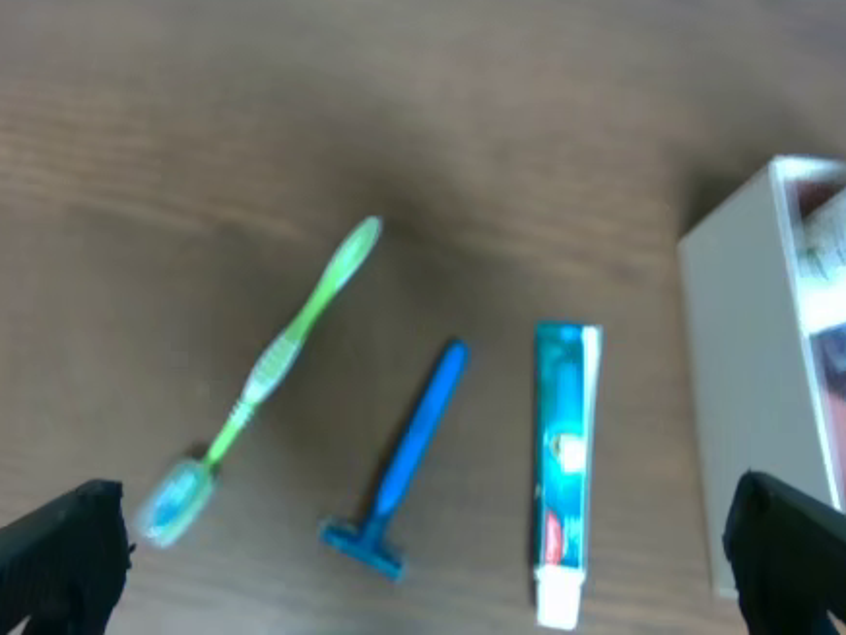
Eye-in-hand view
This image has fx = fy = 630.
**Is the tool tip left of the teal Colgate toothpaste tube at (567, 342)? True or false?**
true

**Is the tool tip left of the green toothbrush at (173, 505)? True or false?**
false

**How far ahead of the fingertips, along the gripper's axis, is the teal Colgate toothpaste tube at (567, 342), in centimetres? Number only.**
21.6

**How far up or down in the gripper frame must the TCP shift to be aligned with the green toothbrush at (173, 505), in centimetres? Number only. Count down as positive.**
13.5

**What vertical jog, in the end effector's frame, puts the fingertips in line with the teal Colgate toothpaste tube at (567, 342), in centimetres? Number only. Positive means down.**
10.1

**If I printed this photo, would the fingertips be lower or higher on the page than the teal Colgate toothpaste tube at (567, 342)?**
lower

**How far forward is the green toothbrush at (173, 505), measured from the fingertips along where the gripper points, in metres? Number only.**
0.133

